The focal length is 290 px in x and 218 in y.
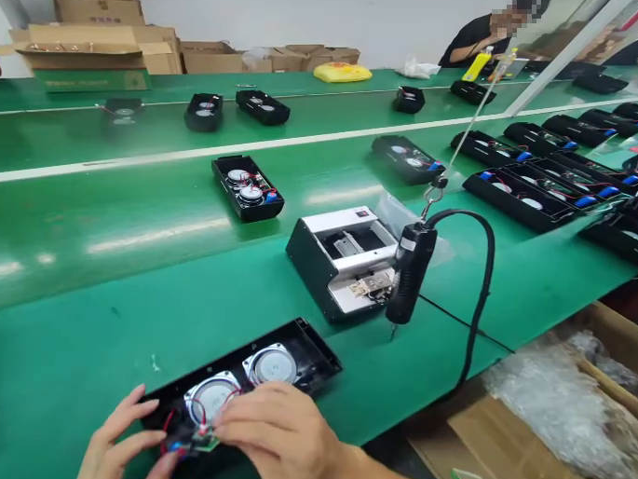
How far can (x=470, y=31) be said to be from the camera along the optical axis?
1804 mm

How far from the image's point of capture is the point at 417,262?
1.315 ft

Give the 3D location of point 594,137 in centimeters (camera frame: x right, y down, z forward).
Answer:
(108.8, -54.8, 126.3)

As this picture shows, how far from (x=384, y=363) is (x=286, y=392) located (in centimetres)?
20.5

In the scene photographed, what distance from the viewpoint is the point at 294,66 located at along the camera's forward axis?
2486mm

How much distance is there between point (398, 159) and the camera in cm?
84.1

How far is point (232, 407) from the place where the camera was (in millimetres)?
302

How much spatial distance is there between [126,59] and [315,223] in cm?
108.6

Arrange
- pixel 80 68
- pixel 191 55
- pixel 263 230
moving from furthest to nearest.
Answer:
pixel 191 55 → pixel 80 68 → pixel 263 230

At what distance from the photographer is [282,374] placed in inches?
15.40

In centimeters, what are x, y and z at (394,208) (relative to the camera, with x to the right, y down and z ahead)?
(11.7, -6.9, 48.1)

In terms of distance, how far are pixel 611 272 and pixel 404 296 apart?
59.5 cm

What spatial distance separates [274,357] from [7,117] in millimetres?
1160

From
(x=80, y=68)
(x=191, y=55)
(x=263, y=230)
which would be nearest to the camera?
(x=263, y=230)

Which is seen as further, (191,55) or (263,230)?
(191,55)

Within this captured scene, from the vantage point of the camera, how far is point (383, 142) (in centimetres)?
87.7

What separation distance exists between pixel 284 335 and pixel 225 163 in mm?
476

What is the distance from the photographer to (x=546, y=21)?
3768mm

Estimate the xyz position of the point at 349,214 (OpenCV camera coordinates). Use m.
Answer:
(0.046, -0.055, 0.473)

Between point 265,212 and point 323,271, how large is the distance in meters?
0.24

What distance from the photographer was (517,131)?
1.12 meters

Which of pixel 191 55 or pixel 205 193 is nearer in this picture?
pixel 205 193
